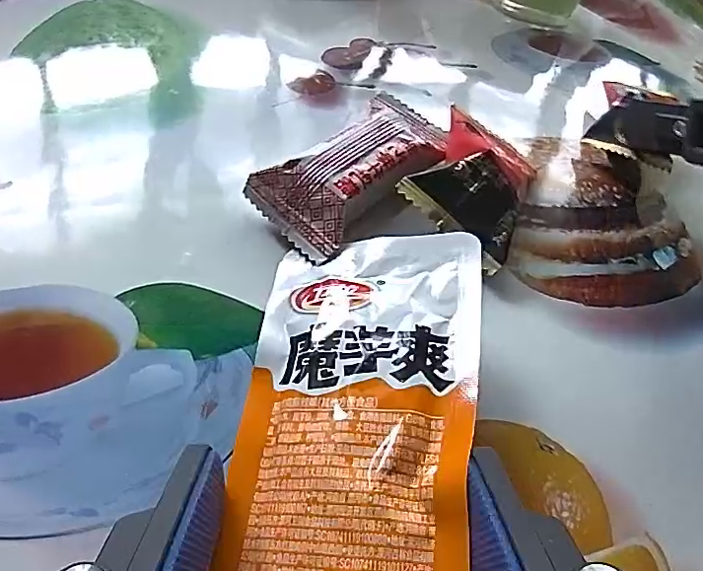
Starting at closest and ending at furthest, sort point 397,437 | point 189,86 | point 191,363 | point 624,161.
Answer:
point 397,437
point 191,363
point 189,86
point 624,161

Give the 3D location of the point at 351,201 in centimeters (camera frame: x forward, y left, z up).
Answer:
(16.4, 0.0, 2.3)

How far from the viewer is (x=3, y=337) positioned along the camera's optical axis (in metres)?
0.134

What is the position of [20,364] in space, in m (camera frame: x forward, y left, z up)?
(0.131, 0.081, -0.019)

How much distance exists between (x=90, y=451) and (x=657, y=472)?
144 millimetres

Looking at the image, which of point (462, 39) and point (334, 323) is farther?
point (462, 39)

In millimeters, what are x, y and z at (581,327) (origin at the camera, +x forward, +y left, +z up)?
(170, -68, -12)

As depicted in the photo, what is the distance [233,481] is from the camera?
4.69 inches

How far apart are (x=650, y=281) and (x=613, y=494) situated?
8.2cm

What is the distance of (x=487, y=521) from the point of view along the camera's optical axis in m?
0.094

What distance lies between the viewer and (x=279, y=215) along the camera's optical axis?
0.549 feet

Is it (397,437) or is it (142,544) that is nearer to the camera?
(142,544)

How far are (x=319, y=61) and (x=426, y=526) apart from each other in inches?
7.26

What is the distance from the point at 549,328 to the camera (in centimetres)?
16.8

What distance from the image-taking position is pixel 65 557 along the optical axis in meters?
0.107

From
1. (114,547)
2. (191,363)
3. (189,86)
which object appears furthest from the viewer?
(189,86)

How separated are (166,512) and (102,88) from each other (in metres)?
0.166

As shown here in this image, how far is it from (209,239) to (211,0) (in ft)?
0.489

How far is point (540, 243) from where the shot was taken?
7.43 inches

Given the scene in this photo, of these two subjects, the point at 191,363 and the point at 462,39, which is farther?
the point at 462,39

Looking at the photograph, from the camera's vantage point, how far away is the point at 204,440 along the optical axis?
0.130 meters

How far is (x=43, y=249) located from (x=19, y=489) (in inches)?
2.70

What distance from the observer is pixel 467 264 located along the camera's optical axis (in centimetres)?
14.5
